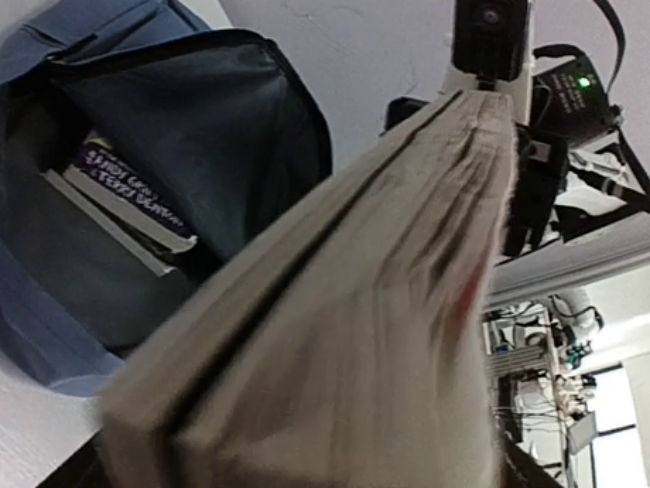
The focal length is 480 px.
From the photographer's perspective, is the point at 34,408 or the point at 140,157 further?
the point at 140,157

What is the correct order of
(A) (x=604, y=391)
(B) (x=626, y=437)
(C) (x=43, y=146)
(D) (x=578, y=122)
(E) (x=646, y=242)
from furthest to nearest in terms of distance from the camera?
(A) (x=604, y=391) > (B) (x=626, y=437) > (E) (x=646, y=242) > (C) (x=43, y=146) > (D) (x=578, y=122)

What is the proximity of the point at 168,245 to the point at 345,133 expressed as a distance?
46.1cm

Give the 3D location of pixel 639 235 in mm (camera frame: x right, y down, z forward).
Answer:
(573, -3, 752)

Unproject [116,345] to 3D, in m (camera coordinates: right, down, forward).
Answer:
(-0.171, 0.087, 0.369)

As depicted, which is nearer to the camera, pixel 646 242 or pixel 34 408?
pixel 34 408

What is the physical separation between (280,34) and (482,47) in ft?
1.926

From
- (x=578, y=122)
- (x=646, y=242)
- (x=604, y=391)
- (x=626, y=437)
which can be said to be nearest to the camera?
(x=578, y=122)

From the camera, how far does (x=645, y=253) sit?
75.9 cm

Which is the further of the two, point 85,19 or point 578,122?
point 85,19

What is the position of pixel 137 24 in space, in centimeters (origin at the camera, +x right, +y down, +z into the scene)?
(-18.6, -21.5, 41.7)

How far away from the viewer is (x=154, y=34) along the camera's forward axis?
431 mm

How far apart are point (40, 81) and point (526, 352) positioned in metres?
3.365

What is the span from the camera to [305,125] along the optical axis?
45.6 centimetres

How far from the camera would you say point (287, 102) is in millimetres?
448

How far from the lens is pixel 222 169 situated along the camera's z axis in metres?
0.419

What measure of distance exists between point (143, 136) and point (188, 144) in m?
0.041

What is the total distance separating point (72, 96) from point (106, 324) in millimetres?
191

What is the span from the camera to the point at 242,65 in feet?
1.341

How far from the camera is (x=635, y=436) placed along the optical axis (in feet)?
14.562

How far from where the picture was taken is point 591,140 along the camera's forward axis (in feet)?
0.896

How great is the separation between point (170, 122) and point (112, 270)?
0.452 ft

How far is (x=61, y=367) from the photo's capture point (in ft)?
0.887
